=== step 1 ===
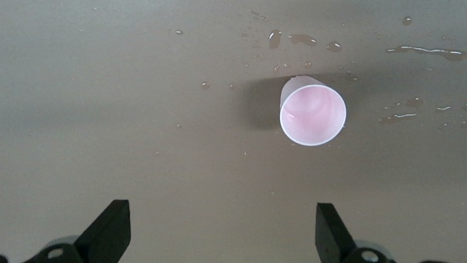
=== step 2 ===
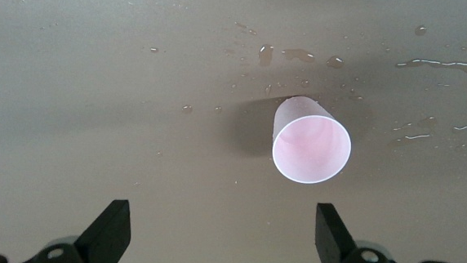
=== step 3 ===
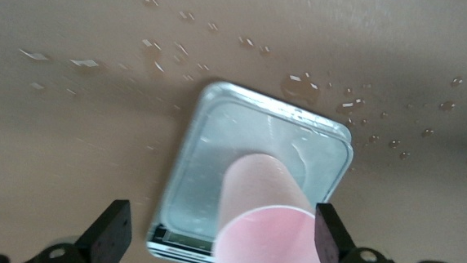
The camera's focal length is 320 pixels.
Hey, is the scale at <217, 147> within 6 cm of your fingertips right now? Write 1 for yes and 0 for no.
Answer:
0
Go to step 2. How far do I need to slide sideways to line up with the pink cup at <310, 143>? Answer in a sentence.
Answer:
The sideways correction needed to align the end effector with the pink cup at <310, 143> is 9.1 cm to the right.
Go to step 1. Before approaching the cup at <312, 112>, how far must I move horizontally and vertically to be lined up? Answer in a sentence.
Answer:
The sideways and vertical offset from the gripper's axis to the cup at <312, 112> is 10.6 cm to the right and 2.1 cm up.
